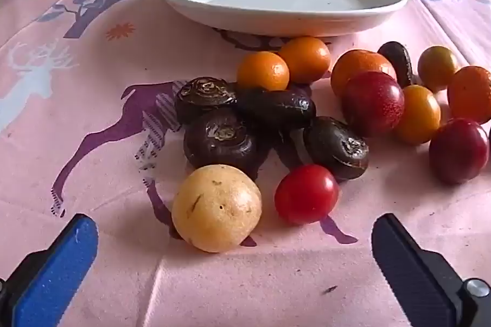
Split the photo with one vertical cut so the orange at <474, 92> and the dark brown fruit at <332, 143> land in different parts: is the dark brown fruit at <332, 143> in the right or left part?
left
After rotating the frame by 180°, which direction from the orange at <474, 92>, left or right, would you look to find the dark brown fruit at <332, 143>?
right
Sliding a ruler held flat across the picture from its top edge downward, which of the dark brown fruit at <332, 143> or the pale yellow round fruit at <217, 202> does the ruler reach first?
the dark brown fruit
